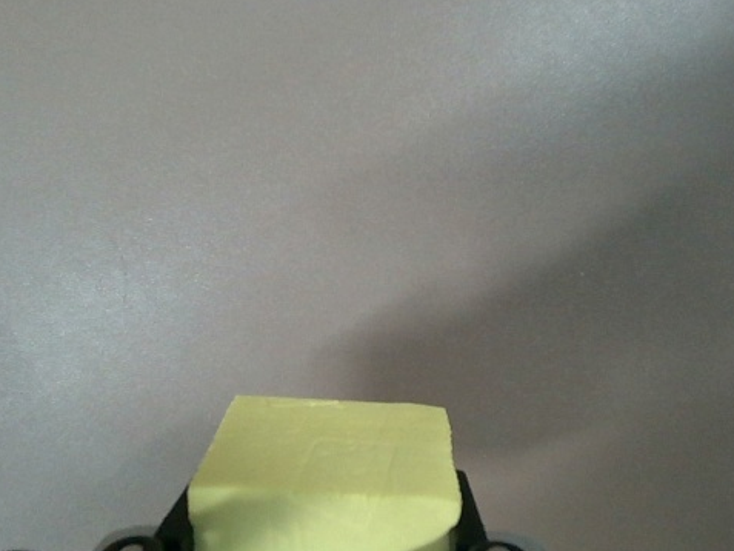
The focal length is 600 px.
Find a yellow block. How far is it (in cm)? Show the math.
Position in the image: (323, 500)
Edges: (192, 524), (449, 530)
Size in pixels = sqrt((449 - 192)^2 + (530 - 524)^2) = 257 px
Real size: about 5.4 cm
Depth = focal length * real size / size in pixels = 600 * 5.4 / 257 = 12.6 cm
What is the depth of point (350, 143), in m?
0.246
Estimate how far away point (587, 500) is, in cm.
26.7
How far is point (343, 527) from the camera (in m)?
0.124
